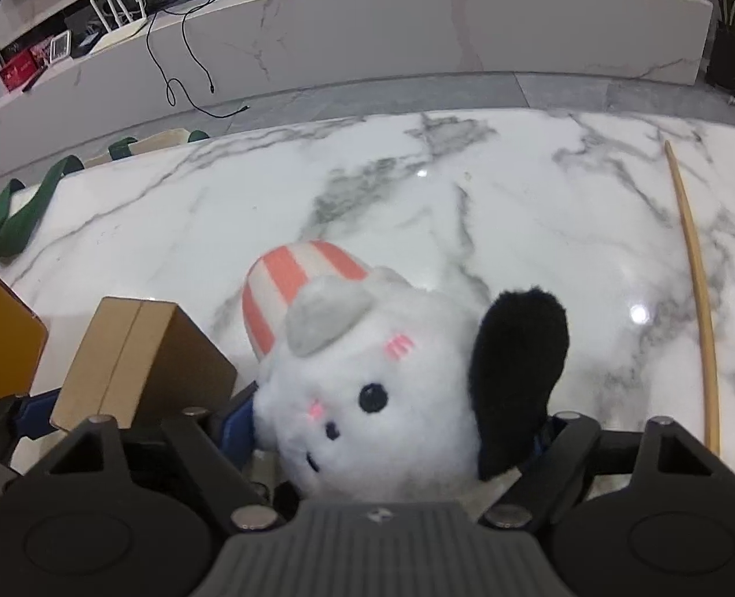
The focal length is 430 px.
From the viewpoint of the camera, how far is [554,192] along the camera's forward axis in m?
0.23

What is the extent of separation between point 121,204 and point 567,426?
0.33 metres

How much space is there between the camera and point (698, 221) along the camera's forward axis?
0.651 feet

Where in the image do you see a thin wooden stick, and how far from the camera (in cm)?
[700,293], 17.1 cm

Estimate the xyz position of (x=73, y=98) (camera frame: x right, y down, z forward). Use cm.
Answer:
(-100.5, -66.7, 109.9)

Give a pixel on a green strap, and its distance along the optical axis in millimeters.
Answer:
(20, 212), 292 millimeters

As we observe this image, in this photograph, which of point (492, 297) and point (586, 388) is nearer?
point (586, 388)

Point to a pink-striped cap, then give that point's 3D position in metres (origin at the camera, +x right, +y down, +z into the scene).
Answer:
[285,278], at (-0.024, -0.006, 0.127)

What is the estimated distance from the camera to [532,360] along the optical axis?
0.08 m

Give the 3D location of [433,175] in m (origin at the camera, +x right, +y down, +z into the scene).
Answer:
(0.039, -0.072, 0.247)

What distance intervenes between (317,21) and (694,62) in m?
1.12

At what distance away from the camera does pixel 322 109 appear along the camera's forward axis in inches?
41.52

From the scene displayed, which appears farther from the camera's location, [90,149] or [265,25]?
[90,149]

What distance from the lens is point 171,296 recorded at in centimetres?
22.7

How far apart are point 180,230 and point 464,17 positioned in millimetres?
1021

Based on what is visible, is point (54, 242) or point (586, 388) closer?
point (586, 388)

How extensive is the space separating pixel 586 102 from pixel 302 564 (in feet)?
3.88

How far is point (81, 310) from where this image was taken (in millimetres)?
235

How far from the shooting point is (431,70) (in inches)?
42.04

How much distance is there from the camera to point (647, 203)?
0.695ft
